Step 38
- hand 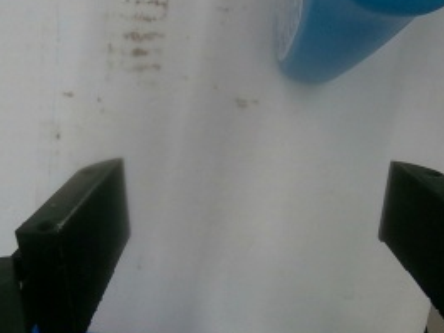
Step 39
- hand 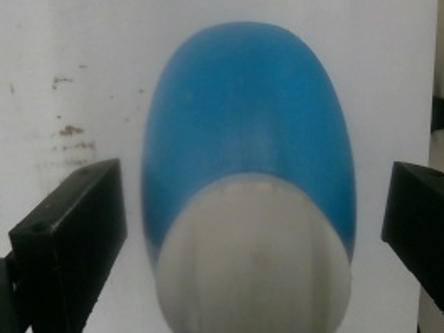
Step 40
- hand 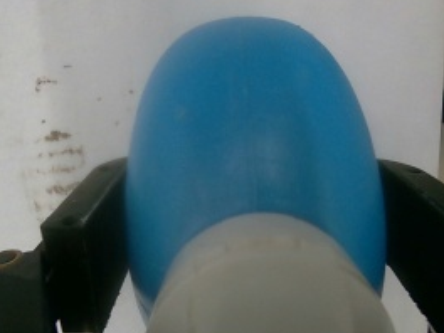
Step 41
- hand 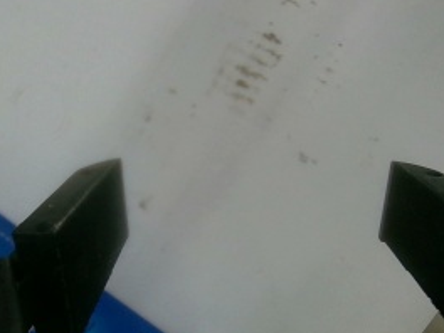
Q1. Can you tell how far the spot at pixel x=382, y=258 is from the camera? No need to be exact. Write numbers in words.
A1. twelve inches

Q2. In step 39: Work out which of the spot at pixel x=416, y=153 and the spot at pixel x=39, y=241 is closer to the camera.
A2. the spot at pixel x=39, y=241

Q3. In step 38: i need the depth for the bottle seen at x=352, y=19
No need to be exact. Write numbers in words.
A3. five inches

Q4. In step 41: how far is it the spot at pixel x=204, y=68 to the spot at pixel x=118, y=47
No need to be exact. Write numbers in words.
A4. three inches

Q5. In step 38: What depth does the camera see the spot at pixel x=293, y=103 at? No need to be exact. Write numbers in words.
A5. ten inches

